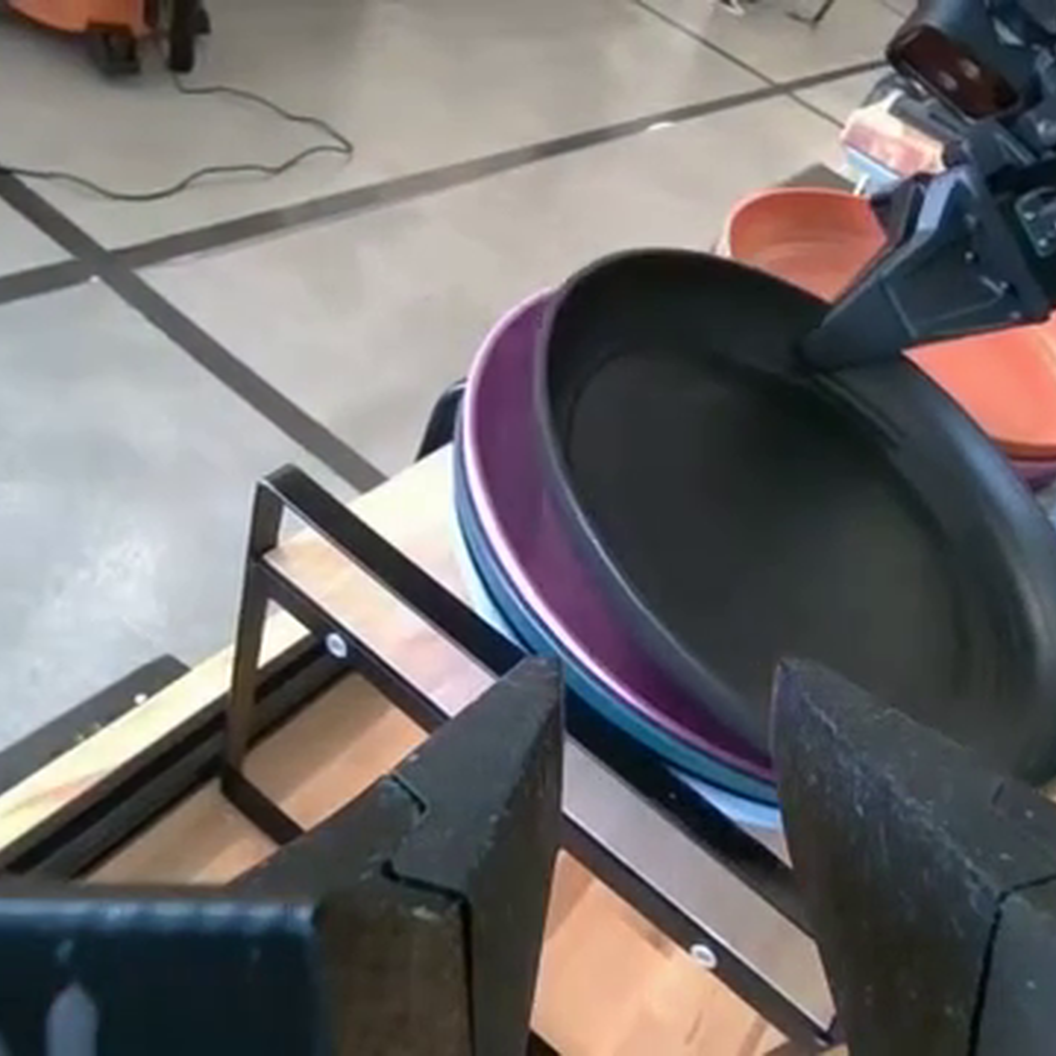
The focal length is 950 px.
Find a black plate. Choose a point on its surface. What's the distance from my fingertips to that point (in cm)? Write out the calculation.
Where the fingertips would meet: pixel (684, 703), depth ≈ 11.0 cm
Black plate: pixel (808, 523), depth ≈ 32.3 cm
Ahead = object depth - fingertip depth = 32.3 - 11.0 = 21.3 cm
Right of the fingertips ≈ 6.2 cm
Down from the fingertips ≈ -2.4 cm
Total distance = √(ahead² + right² + down²) = √(21.3² + 6.2² + (-2.4)²) = 22.3 cm
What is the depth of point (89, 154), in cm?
221.6
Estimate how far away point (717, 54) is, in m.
4.653
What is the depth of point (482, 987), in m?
0.060
